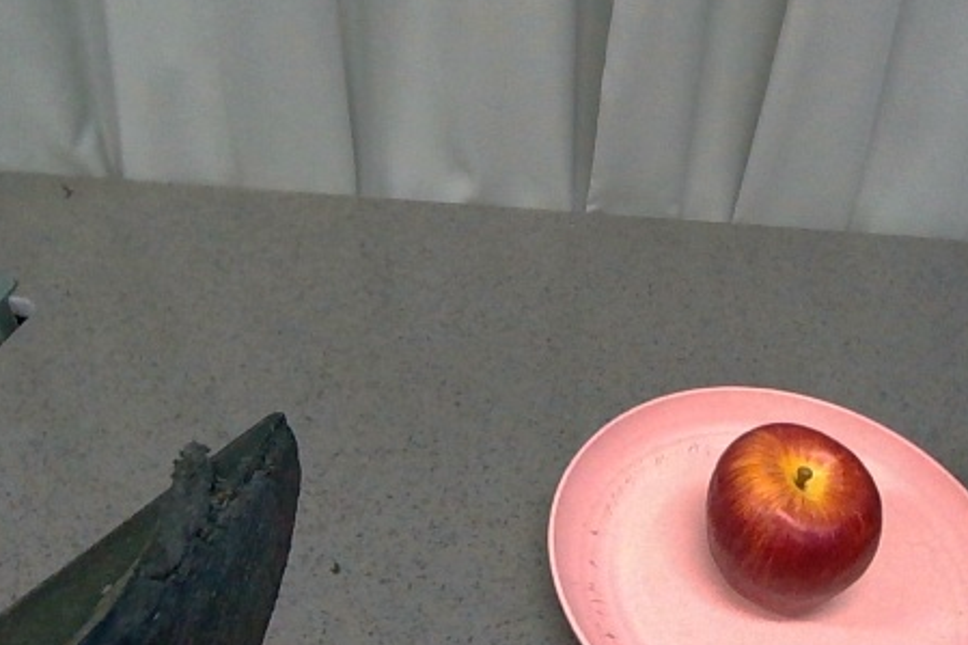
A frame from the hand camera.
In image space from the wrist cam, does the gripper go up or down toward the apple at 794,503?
Down.
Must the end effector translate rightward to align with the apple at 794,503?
Yes.
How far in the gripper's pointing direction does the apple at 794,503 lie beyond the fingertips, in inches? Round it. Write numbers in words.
Eight inches.
